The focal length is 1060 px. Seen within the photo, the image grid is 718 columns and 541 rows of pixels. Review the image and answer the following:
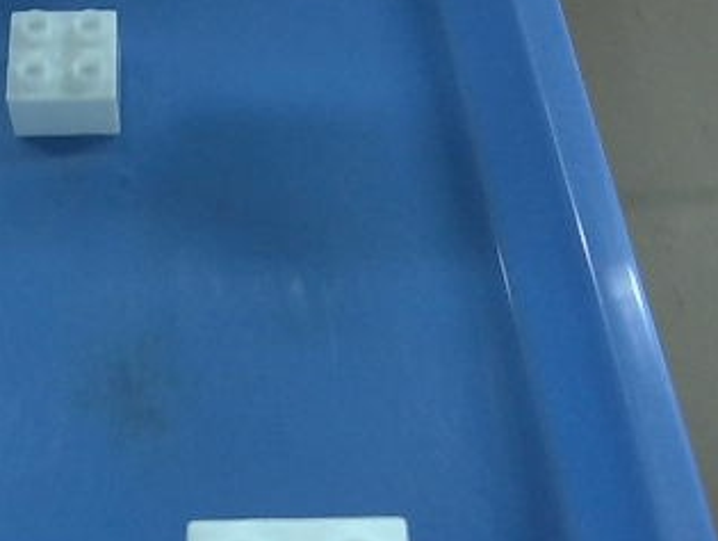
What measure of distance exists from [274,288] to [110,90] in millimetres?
75

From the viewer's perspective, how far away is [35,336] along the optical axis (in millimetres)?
287

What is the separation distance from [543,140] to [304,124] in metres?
0.073

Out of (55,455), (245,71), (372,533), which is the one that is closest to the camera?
(372,533)

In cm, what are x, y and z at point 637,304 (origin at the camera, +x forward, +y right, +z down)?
(28.3, 7.0, 0.9)

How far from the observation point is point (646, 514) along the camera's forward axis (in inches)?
10.37

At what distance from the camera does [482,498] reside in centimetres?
28.8

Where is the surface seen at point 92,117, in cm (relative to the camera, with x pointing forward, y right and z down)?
(30.9, -7.9, -4.6)

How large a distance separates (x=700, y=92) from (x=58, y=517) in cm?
24.1

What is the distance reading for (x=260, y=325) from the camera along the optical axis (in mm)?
300

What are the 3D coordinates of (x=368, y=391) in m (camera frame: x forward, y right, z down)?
(0.296, 0.002, 0.033)

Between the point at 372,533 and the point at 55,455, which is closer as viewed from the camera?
the point at 372,533

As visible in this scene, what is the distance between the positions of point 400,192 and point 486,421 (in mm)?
74

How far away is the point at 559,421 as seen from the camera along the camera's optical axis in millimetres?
294

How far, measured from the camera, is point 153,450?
0.279 meters

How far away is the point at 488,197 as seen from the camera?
0.327m

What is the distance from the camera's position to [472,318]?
311 millimetres

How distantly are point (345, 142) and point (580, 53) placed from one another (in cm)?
8.7

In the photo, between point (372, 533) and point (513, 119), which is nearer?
point (372, 533)

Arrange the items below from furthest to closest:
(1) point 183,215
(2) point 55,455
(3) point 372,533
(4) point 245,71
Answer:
(4) point 245,71
(1) point 183,215
(2) point 55,455
(3) point 372,533

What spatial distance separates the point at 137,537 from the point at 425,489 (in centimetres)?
7.7

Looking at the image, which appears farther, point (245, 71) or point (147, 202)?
point (245, 71)

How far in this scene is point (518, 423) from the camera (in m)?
0.299
